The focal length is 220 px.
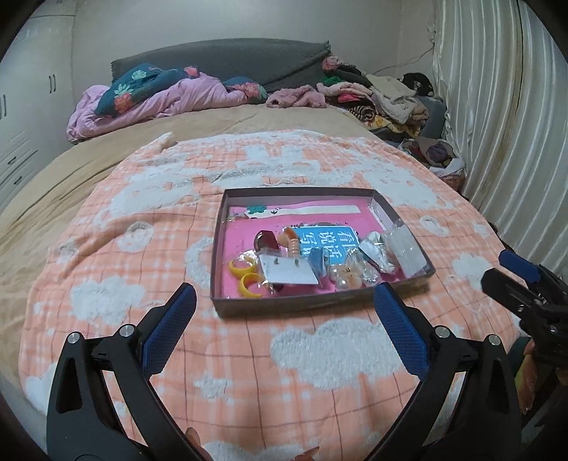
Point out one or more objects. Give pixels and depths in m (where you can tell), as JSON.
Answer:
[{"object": "shallow grey box", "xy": [312, 304], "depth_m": 0.239}, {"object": "white earring card", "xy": [286, 272], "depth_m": 0.234}, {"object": "dark red band", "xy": [266, 241]}]

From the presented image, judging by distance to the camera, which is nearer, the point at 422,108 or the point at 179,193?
the point at 179,193

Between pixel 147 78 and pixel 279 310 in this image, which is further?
pixel 147 78

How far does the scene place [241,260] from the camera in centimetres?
29.9

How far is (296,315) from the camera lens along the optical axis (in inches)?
9.63

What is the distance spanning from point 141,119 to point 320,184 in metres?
1.324

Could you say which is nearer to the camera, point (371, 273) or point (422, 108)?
point (371, 273)

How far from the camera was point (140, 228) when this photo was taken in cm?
33.2

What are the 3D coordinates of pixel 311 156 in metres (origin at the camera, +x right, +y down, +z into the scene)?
(0.085, -0.209, 0.634)

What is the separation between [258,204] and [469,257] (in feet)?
1.492

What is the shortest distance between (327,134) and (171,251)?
0.787 meters

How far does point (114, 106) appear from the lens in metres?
0.909

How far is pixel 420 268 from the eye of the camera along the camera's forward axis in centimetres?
27.0

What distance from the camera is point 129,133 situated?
36.11 inches

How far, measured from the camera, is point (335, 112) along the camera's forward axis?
1.275 m

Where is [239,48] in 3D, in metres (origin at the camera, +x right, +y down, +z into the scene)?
(-0.399, -1.623, 1.477)

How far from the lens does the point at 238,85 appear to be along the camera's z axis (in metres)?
1.286

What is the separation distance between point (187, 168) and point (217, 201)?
7.54 inches
